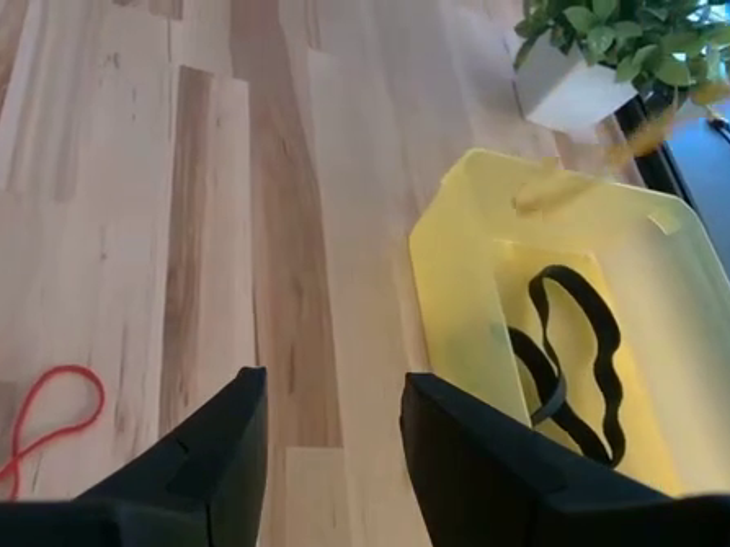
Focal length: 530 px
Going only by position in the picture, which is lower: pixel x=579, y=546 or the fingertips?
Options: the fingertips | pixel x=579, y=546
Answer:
pixel x=579, y=546
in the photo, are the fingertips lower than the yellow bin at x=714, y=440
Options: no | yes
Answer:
no
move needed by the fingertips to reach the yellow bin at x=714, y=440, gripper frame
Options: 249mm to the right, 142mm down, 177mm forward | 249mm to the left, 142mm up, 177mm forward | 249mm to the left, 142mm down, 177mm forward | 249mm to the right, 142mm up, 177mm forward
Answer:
249mm to the right, 142mm down, 177mm forward
